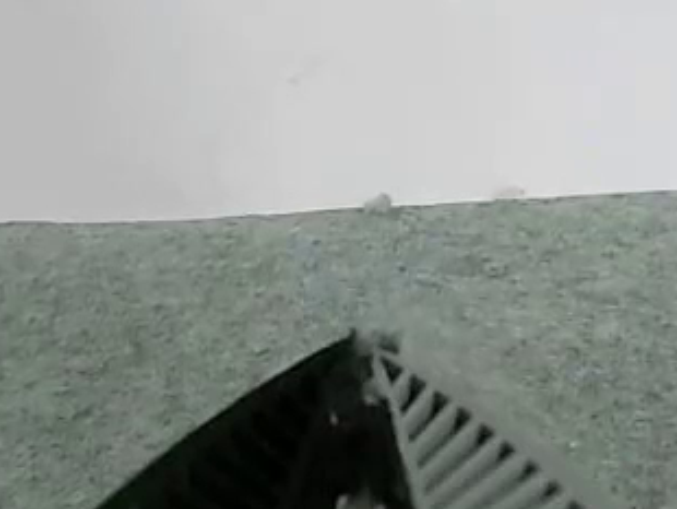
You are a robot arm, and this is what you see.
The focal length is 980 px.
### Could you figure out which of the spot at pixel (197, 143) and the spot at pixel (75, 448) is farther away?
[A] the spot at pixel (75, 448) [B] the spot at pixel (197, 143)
[B] the spot at pixel (197, 143)

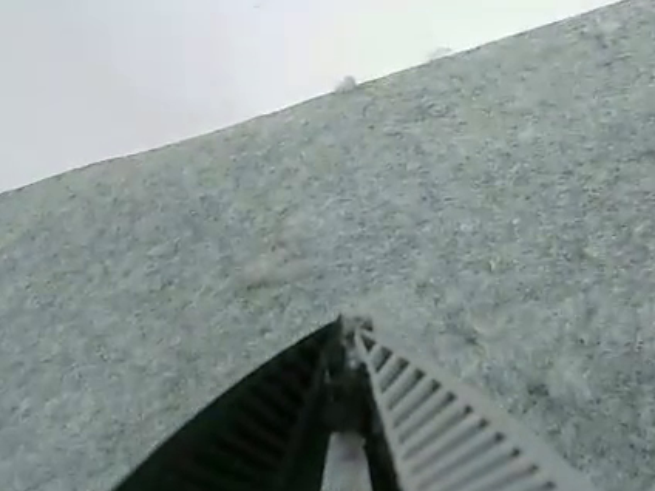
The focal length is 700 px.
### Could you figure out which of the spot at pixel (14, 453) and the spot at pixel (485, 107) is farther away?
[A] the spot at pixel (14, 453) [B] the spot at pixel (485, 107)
[B] the spot at pixel (485, 107)

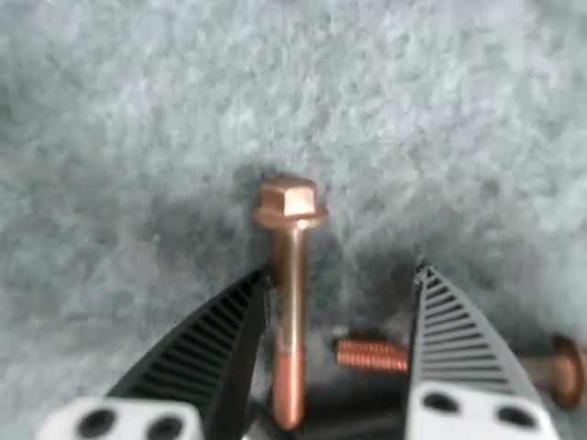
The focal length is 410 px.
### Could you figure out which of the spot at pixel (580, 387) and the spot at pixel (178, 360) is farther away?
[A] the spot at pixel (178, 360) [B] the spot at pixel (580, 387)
[B] the spot at pixel (580, 387)

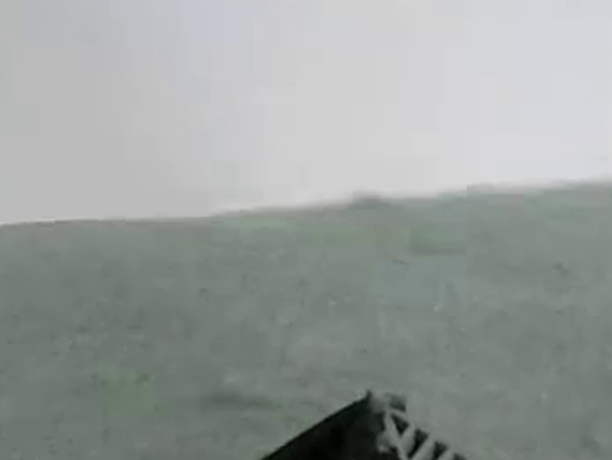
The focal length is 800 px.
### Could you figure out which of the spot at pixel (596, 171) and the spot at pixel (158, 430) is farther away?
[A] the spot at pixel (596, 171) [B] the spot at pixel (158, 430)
[A] the spot at pixel (596, 171)

